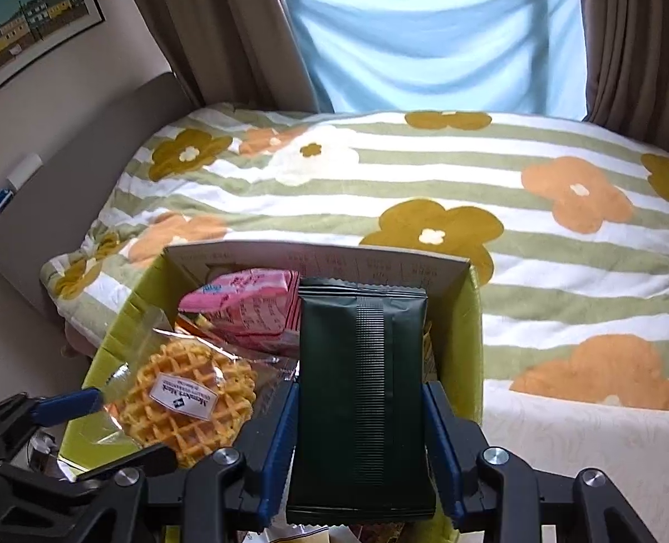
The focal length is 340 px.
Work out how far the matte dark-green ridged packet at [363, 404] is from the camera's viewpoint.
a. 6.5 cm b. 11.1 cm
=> b.
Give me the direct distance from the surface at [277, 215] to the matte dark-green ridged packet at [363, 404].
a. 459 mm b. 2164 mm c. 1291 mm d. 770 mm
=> d.
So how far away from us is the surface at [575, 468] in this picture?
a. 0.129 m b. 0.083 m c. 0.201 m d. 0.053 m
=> c.
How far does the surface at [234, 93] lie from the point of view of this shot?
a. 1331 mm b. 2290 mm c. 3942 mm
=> a.
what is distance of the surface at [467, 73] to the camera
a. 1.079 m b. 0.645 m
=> a.
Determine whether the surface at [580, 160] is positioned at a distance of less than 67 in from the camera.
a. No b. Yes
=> b.
